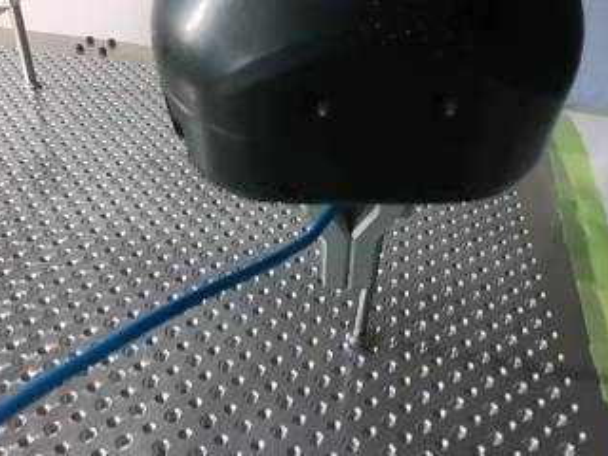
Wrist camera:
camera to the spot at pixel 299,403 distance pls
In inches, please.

roughly 13 inches

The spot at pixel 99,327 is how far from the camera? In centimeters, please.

roughly 37 centimeters

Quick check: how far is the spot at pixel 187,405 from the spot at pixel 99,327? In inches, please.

roughly 3 inches

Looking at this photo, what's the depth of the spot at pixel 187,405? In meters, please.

roughly 0.33 meters

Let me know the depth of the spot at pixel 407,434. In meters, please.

roughly 0.32 meters

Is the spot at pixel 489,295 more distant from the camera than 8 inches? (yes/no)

yes

